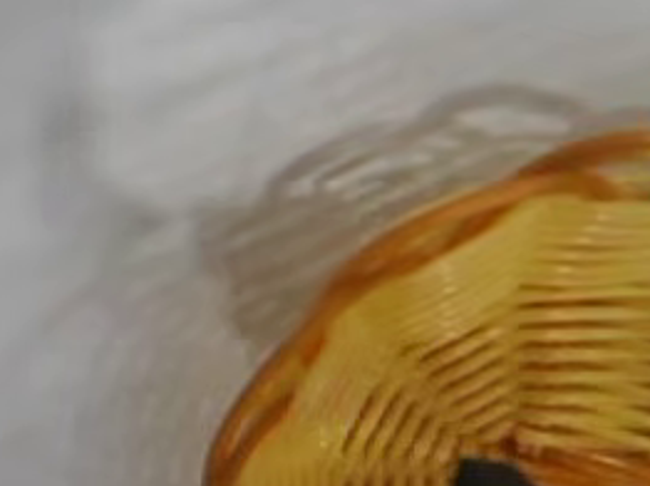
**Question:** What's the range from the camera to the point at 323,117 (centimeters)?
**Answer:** I'd say 19.9 cm.

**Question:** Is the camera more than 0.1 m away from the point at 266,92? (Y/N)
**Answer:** Y

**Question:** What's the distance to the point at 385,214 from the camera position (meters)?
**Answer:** The camera is 0.203 m from the point at 385,214.

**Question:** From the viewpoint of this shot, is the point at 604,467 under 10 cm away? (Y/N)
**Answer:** N

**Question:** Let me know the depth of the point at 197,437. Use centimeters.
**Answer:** Approximately 20.3 cm.

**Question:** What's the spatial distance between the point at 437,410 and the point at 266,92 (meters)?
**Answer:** I'd say 0.056 m.

